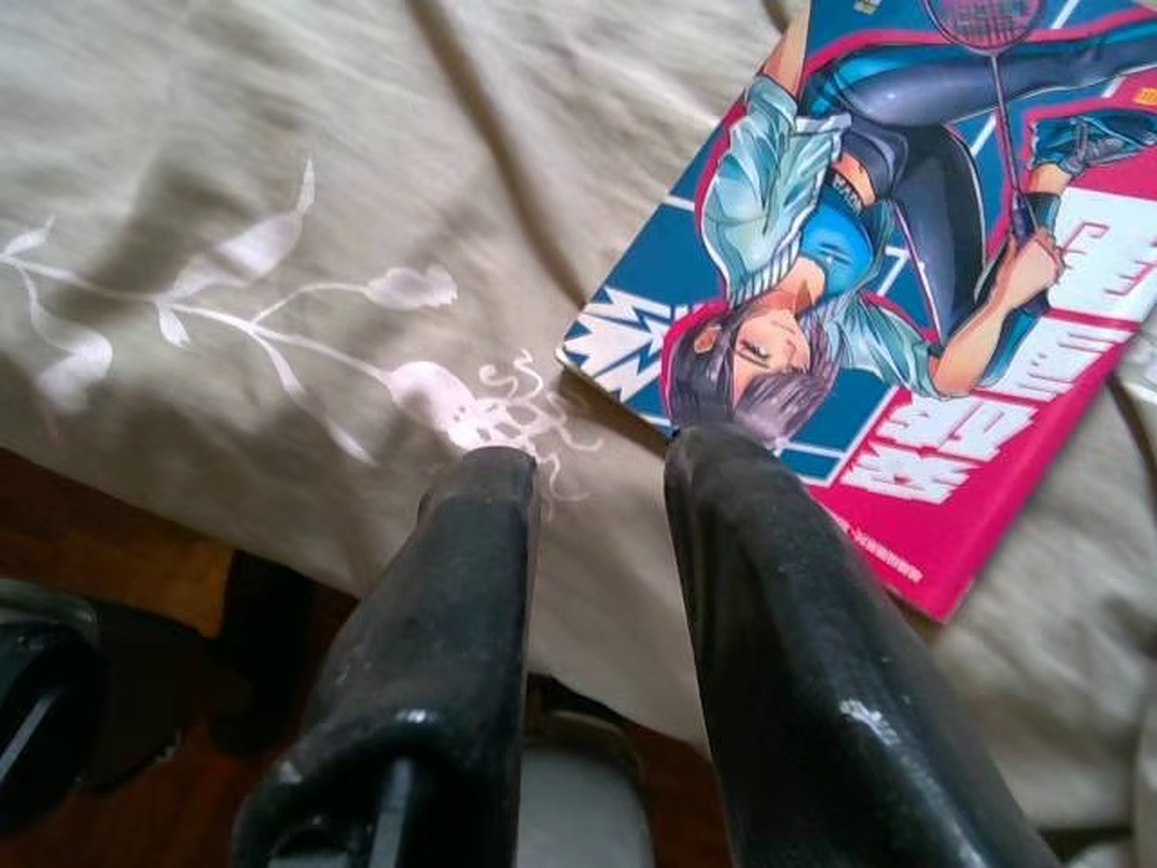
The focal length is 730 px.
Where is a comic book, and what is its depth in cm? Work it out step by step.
Location: (904, 254)
Edge pixels: (733, 102), (1113, 364)
Size in pixels = sqrt((1113 - 733)**2 + (364 - 102)**2) = 462 px
True size ~ 15.2 cm
Depth = focal length * true size / size in pixels = 730 * 15.2 / 462 = 24.0 cm
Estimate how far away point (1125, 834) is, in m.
0.215
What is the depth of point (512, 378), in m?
0.251
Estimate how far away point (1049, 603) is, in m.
0.239
